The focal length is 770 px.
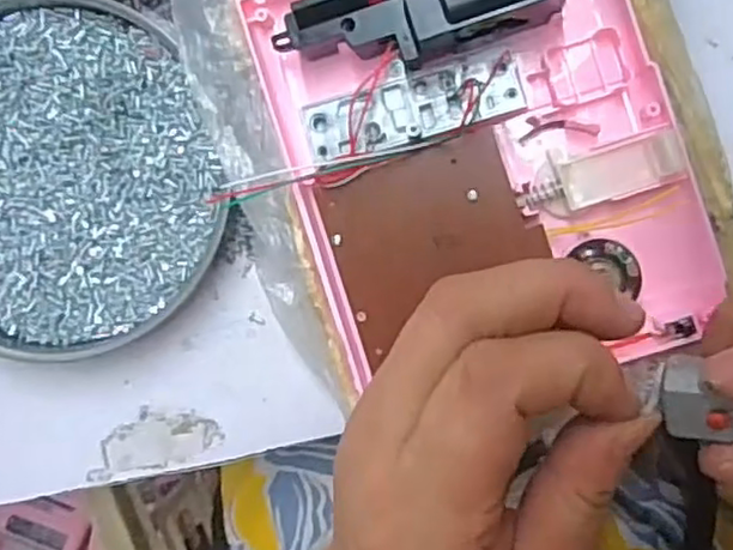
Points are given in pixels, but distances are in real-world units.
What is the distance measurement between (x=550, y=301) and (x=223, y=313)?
17.5 centimetres

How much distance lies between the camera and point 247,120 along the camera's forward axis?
27.7cm

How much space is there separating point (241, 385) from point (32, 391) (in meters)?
0.085

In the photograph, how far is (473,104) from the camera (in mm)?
260

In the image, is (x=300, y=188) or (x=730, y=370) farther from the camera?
(x=300, y=188)

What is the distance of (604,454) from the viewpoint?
18.5 centimetres

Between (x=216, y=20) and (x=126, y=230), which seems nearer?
(x=216, y=20)

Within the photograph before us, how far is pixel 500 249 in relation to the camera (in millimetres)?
267

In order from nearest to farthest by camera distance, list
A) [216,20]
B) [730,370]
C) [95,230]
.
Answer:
[730,370] < [216,20] < [95,230]

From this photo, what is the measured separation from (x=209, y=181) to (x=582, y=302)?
0.172 metres

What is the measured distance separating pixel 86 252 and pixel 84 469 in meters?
0.090

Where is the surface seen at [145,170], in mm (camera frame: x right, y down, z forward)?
(-86, -42, 310)

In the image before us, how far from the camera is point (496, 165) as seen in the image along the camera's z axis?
0.266 m

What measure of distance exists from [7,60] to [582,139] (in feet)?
0.726

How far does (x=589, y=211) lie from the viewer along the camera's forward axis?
0.884ft

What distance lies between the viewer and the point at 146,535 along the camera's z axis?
665 millimetres

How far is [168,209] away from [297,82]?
0.248ft

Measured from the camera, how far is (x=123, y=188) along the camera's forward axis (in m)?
0.314

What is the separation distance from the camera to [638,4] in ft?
0.816

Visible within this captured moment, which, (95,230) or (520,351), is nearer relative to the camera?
(520,351)

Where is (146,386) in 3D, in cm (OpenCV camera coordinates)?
(-8.8, 4.4, 32.9)

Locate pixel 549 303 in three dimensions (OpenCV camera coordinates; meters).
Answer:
(0.043, 0.006, 0.178)

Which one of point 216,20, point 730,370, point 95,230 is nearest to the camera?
point 730,370
